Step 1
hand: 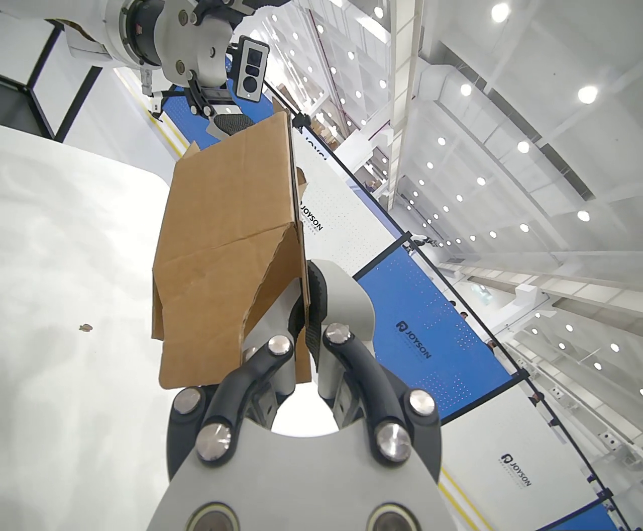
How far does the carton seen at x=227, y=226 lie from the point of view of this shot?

0.1 meters

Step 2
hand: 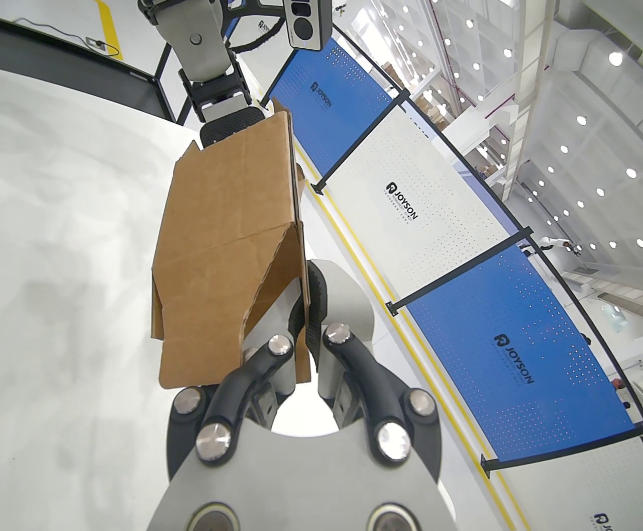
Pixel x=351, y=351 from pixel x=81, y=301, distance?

0.3 meters

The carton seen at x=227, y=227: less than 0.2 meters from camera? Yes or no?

yes

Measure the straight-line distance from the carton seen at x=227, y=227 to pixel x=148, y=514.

0.3 meters

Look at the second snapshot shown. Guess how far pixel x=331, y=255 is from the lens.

2.3 meters

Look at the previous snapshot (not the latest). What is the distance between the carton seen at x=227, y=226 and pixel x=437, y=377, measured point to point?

2.2 meters

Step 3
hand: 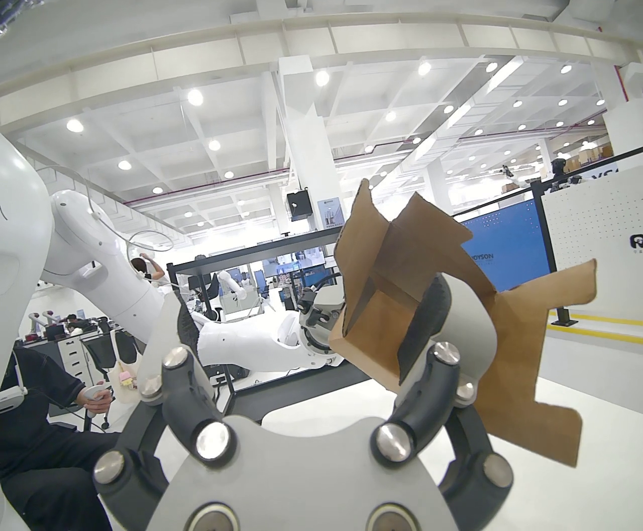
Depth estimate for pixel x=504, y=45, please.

3.4 meters

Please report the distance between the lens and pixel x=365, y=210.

0.1 meters

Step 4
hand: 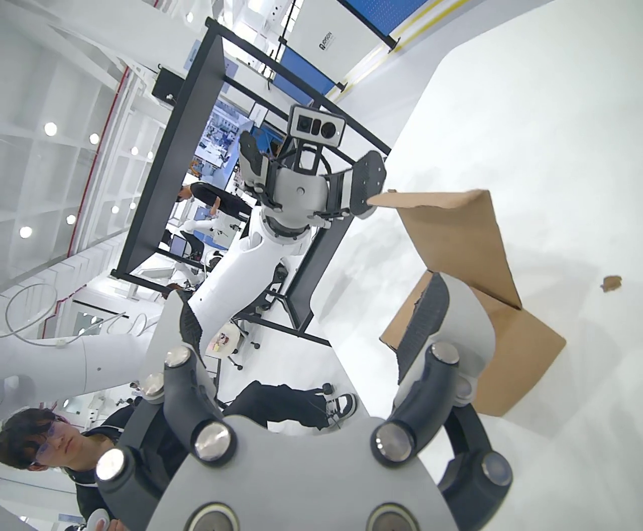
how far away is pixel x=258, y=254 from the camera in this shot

0.4 meters

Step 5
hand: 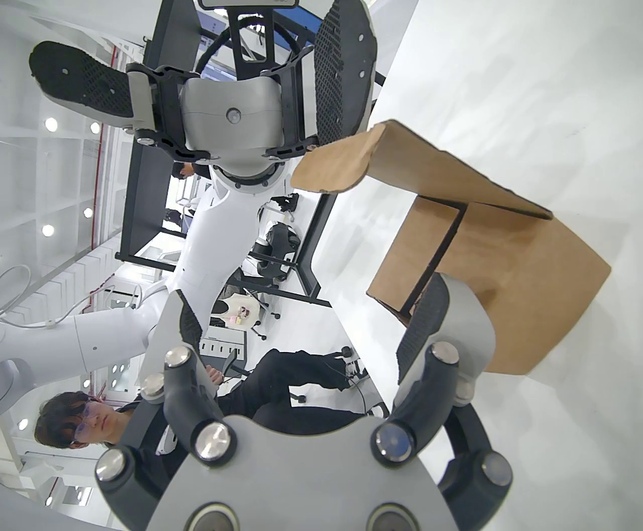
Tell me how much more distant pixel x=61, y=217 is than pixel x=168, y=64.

3.4 meters

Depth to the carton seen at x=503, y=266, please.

0.1 meters

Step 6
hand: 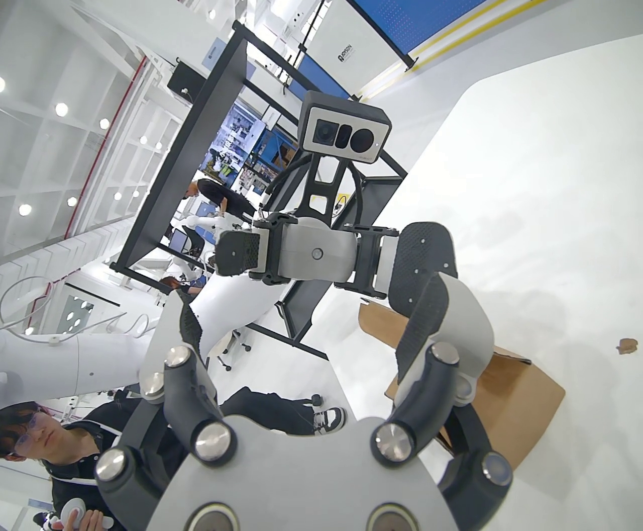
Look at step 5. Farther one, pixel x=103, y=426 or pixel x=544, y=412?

pixel x=103, y=426

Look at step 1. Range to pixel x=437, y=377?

1.9 meters

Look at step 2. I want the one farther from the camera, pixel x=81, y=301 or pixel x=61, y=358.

pixel x=81, y=301

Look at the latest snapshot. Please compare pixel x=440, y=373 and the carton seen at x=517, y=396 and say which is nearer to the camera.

pixel x=440, y=373

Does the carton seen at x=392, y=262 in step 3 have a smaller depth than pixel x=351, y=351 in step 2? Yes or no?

no

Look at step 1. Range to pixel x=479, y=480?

2.0 meters

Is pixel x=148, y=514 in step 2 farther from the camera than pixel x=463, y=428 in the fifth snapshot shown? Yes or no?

yes

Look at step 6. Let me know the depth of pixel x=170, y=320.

0.1 meters

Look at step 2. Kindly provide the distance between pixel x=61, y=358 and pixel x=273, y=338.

0.3 meters

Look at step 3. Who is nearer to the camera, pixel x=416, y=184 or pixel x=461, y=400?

pixel x=461, y=400

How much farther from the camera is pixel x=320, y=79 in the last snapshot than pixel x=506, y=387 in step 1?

1.4 meters

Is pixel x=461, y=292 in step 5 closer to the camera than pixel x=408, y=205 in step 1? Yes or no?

yes

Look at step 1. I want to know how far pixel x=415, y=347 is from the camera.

1.8 meters

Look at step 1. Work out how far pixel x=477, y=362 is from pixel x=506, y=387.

0.3 meters

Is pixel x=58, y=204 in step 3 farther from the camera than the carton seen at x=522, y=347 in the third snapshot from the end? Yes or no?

yes

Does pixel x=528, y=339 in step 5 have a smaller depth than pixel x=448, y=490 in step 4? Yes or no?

no

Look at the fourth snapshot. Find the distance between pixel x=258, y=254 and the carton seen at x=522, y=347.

0.3 meters

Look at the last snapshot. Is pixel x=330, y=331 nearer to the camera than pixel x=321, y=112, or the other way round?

pixel x=321, y=112

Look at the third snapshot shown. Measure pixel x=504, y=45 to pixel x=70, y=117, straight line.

6.5 meters

